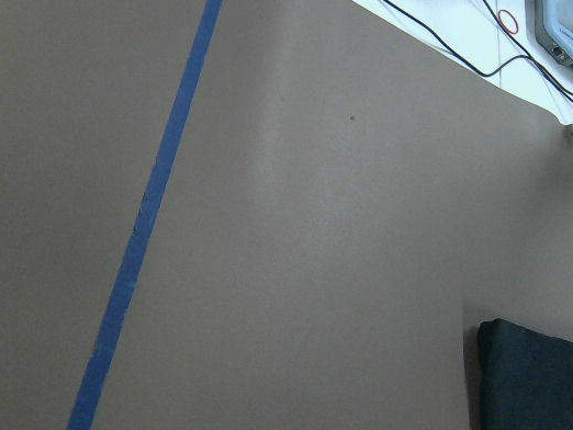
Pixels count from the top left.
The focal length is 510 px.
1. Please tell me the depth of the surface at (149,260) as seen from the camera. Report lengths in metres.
0.267 metres.
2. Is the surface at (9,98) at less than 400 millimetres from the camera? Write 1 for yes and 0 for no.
1
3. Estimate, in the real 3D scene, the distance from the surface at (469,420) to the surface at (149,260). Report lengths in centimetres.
23.0 centimetres.
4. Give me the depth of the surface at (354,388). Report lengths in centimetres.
30.0 centimetres.
